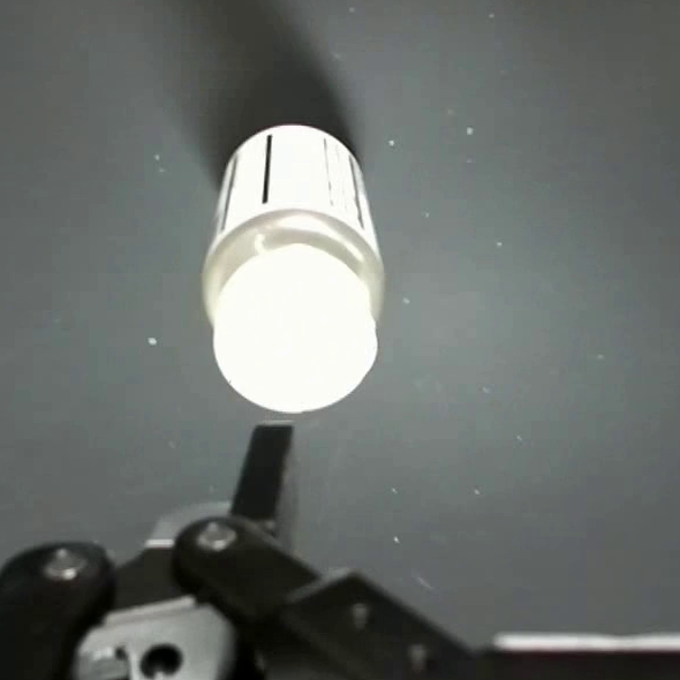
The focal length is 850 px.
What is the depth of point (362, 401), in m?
0.354
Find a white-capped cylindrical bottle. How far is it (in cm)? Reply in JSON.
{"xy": [291, 271], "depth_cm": 20.2}
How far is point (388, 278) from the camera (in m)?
0.324
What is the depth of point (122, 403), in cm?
34.5
